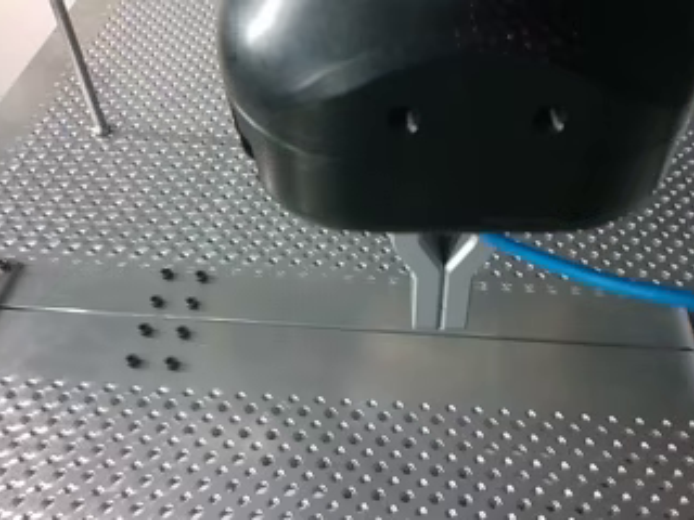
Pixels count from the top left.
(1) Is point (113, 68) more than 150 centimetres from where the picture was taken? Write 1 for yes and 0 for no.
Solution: 0
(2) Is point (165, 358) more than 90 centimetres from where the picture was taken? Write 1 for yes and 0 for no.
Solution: 0
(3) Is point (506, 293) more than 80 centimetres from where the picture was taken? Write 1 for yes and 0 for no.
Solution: 0
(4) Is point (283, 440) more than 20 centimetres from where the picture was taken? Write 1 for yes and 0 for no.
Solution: 1
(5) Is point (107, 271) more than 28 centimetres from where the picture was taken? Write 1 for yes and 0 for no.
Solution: 1
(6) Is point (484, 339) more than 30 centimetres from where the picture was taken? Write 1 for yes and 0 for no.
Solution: 1
